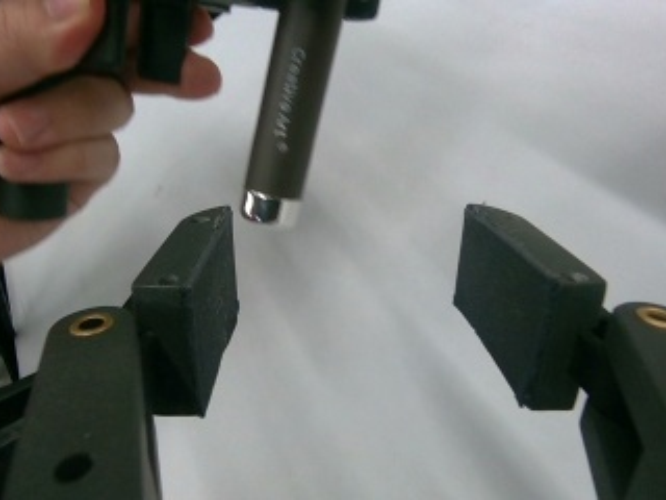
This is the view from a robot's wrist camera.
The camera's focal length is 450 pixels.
From the camera, how far is point (498, 230)? A rough figure will do. Say it as you would aloud.
four inches
From the camera, how far is point (65, 288)? A rough figure will do. Say it as you would aloud.
eleven inches
From the camera, how far is point (590, 384)? A rough figure will do. Say it as you would aloud.
three inches
